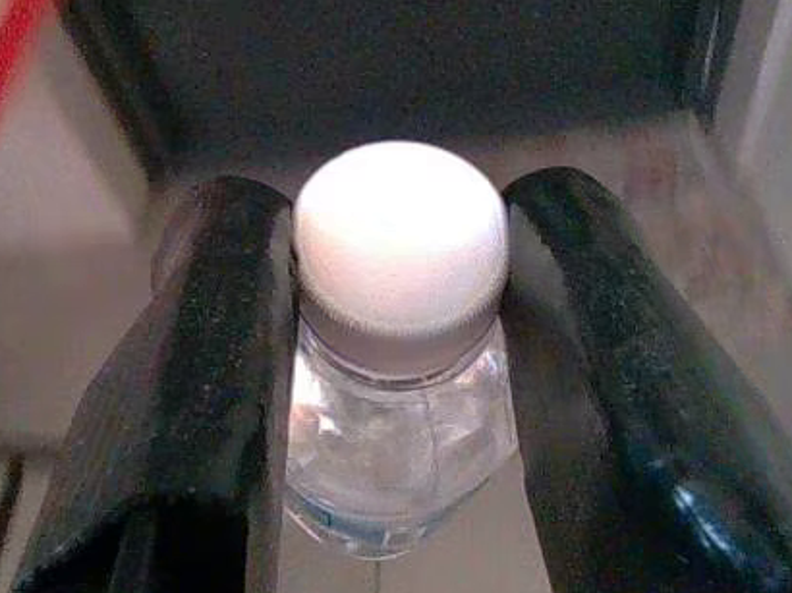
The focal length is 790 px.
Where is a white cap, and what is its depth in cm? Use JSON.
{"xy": [400, 221], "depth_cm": 9.0}
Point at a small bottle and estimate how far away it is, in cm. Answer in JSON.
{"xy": [400, 383], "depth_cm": 9.4}
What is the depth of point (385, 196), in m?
0.092
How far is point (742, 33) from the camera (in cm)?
91.0
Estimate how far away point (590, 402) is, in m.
0.064
